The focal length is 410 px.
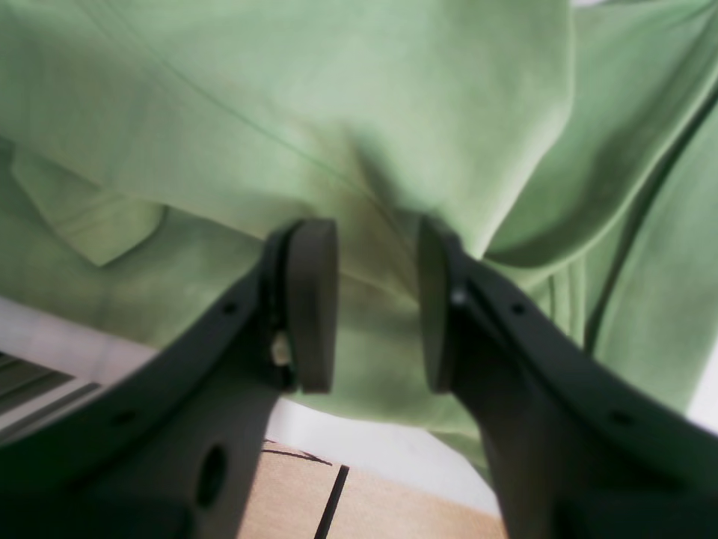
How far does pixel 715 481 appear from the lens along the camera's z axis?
0.147 feet

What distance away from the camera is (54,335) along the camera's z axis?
0.205 meters

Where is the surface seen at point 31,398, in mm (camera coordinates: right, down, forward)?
(-201, 79, 258)

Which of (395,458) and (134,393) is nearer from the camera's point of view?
(134,393)

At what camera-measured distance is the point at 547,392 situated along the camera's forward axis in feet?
0.201

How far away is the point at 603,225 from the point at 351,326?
87 millimetres

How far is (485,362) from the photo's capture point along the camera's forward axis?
79 mm

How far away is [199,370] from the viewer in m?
0.068

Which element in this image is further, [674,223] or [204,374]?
[674,223]

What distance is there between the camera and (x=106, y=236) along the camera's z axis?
139 millimetres

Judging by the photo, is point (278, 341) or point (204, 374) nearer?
point (204, 374)

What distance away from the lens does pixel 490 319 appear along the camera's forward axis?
79mm

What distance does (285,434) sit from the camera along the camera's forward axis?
0.639 ft

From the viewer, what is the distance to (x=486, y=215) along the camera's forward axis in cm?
11.6

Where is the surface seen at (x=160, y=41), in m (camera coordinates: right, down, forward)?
(-0.057, -0.066, 0.120)

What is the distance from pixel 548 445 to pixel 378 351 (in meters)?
0.073

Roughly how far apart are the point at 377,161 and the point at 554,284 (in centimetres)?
7.1

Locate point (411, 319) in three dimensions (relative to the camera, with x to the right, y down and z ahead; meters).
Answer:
(0.017, 0.016, 0.130)

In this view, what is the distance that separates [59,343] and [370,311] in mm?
168

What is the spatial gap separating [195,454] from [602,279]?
0.128 m

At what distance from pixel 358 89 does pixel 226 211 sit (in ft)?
0.173

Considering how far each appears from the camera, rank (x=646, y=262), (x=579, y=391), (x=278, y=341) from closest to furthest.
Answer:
(x=579, y=391) → (x=278, y=341) → (x=646, y=262)

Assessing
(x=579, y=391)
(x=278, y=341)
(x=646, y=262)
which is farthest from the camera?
(x=646, y=262)
